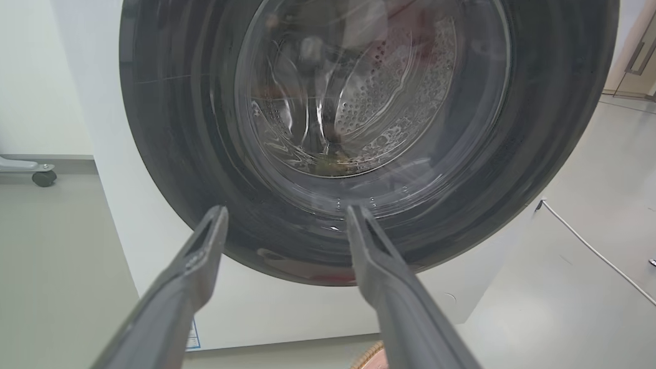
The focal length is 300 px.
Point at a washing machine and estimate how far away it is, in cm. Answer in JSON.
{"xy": [300, 91], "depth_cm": 34.5}
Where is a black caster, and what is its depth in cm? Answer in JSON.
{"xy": [45, 178], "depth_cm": 102.3}
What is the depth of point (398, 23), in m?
0.314
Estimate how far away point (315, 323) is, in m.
0.554
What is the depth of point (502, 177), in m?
0.384
